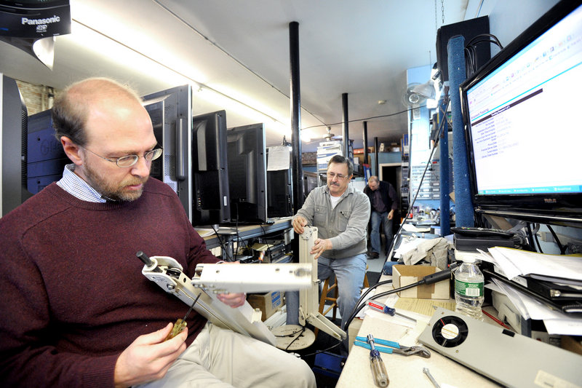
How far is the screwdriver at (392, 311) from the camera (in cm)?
81.4
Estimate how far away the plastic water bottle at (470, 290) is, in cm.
71.4
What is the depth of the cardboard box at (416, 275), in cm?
90.6
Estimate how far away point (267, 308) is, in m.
2.002
